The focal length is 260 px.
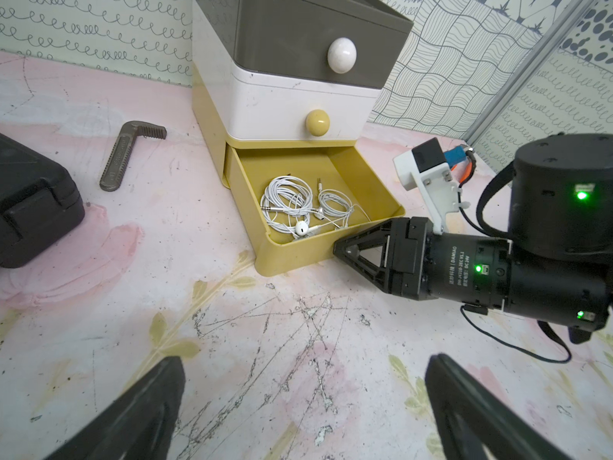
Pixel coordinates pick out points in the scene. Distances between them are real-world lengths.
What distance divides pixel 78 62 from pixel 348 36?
470 millimetres

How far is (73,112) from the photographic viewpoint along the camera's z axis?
1.110 feet

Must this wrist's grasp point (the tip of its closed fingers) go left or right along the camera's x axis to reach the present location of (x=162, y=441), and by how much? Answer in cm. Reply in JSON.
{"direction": "left", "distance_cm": 4.6}

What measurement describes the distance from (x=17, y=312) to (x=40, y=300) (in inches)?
0.54

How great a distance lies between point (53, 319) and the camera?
0.201m

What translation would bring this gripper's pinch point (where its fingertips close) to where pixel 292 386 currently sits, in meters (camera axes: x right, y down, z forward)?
(-0.012, 0.079, 0.132)

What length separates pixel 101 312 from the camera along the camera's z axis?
8.45 inches

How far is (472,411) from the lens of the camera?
7.4cm

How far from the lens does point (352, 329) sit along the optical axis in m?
0.280

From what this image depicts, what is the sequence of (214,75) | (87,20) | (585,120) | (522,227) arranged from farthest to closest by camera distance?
1. (585,120)
2. (87,20)
3. (214,75)
4. (522,227)

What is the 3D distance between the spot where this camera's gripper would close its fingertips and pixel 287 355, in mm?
159

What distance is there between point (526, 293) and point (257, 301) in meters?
0.224

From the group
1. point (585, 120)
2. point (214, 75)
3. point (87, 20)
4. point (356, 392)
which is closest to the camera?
point (356, 392)

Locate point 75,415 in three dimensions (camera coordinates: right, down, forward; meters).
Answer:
(-0.155, 0.117, 0.175)

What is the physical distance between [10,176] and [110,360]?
0.150m

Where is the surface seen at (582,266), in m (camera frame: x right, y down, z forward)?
(0.188, 0.024, 0.177)

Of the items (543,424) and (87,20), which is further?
(87,20)

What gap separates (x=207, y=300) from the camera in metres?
0.248

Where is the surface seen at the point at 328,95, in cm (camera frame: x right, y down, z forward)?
(2.4, -14.1, 28.6)

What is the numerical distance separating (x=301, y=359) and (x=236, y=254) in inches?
4.85

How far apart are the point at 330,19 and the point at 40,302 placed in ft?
1.079

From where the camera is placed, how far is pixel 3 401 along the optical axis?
16.8cm

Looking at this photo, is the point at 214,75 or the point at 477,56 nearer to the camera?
the point at 214,75

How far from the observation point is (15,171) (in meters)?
0.195

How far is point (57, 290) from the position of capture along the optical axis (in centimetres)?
21.3

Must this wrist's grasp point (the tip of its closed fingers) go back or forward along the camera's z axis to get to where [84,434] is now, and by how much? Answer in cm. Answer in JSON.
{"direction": "back", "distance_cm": 3.5}
